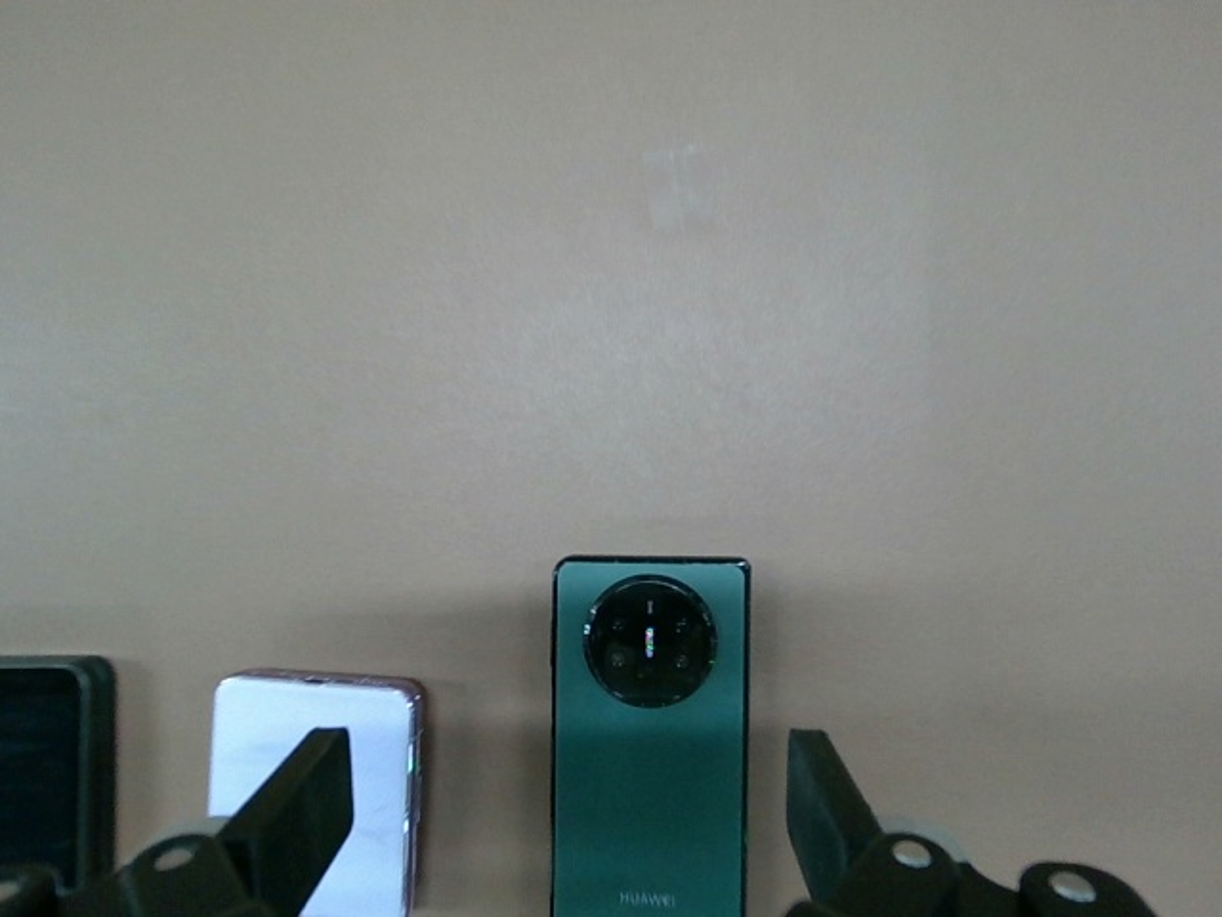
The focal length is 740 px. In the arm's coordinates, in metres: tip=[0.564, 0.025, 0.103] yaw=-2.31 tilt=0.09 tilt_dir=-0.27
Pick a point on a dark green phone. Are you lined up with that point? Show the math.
Dark green phone: pixel (646, 629)
Where the gripper would land: (597, 648)
Error right in the picture ≈ 0.017 m
Error up in the picture ≈ 0.006 m
Picture right, in the arm's axes = (cos(yaw), sin(yaw)) = (cos(-2.31), sin(-2.31)) = (-0.674, -0.739)
Picture up, in the arm's axes = (-sin(yaw), cos(yaw)) = (0.739, -0.674)
Move = error right * picture right + error up * picture up = 0.017 * (-0.674, -0.739) + 0.006 * (0.739, -0.674) = (-0.007, -0.017) m
New position = tip + move = (0.564, 0.025) + (-0.007, -0.017) = (0.557, 0.008) m
Distance to move = sqrt((-0.007)^2 + (-0.017)^2) = 0.018 m
Lined up (within 0.02 m)? 0.018 < 0.02, so yes
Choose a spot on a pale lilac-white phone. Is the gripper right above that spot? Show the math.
Pale lilac-white phone: pixel (264, 707)
Where the gripper would land: (597, 648)
Error right in the picture ≈ -0.121 m
Error up in the picture ≈ -0.023 m
Picture right, in the arm's axes = (cos(yaw), sin(yaw)) = (cos(-2.31), sin(-2.31)) = (-0.674, -0.739)
Picture up, in the arm's axes = (-sin(yaw), cos(yaw)) = (0.739, -0.674)
Move = error right * picture right + error up * picture up = -0.121 * (-0.674, -0.739) + (-0.023) * (0.739, -0.674) = (0.065, 0.105) m
New position = tip + move = (0.564, 0.025) + (0.065, 0.105) = (0.629, 0.130) m
Distance to move = sqrt(0.065^2 + 0.105^2) = 0.123 m
Lined up (within 0.02 m)? 0.123 >= 0.02, so no
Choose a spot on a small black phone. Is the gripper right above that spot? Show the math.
Small black phone: pixel (58, 698)
Where the gripper would land: (597, 648)
Error right in the picture ≈ -0.198 m
Error up in the picture ≈ -0.019 m
Picture right, in the arm's axes = (cos(yaw), sin(yaw)) = (cos(-2.31), sin(-2.31)) = (-0.674, -0.739)
Picture up, in the arm's axes = (-sin(yaw), cos(yaw)) = (0.739, -0.674)
Move = error right * picture right + error up * picture up = -0.198 * (-0.674, -0.739) + (-0.019) * (0.739, -0.674) = (0.119, 0.159) m
New position = tip + move = (0.564, 0.025) + (0.119, 0.159) = (0.683, 0.184) m
Distance to move = sqrt(0.119^2 + 0.159^2) = 0.199 m
Lined up (within 0.02 m)? 0.199 >= 0.02, so no
